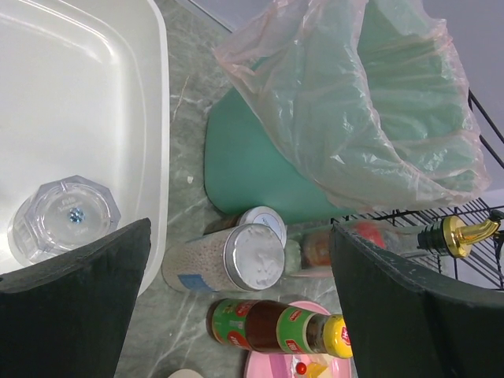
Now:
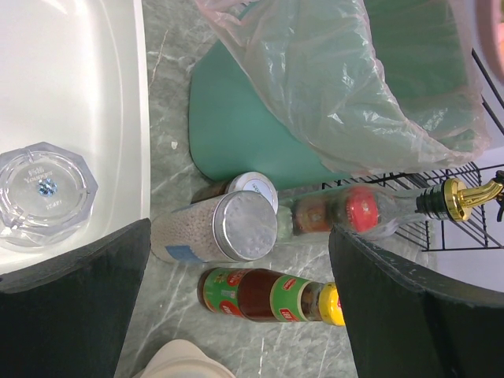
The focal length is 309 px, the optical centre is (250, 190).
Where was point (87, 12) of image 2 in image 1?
[120, 62]
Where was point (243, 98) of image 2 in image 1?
[255, 139]
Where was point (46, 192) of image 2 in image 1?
[75, 220]
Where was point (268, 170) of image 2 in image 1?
[278, 205]
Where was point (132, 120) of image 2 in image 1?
[154, 156]
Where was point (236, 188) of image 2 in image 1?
[247, 221]
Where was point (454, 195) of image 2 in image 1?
[453, 232]
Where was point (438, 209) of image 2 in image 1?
[438, 245]
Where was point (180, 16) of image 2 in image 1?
[200, 64]
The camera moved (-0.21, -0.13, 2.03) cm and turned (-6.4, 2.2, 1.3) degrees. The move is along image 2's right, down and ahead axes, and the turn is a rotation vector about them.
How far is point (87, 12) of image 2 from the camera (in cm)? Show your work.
In image 1: (120, 62)
Lens distortion: small
Corrected for the turn = (120, 62) rotated by (6.4, -2.2, -1.3) degrees = (95, 20)
Disparity in x = 95 - 87 = 8 px, too small to triangulate
Estimated depth: about 33.4 cm
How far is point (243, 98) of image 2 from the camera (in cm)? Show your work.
In image 1: (255, 139)
Lens distortion: small
Corrected for the turn = (255, 139) rotated by (6.4, -2.2, -1.3) degrees = (242, 103)
Disparity in y = 103 - 98 = 5 px, too small to triangulate
Estimated depth: about 29.4 cm
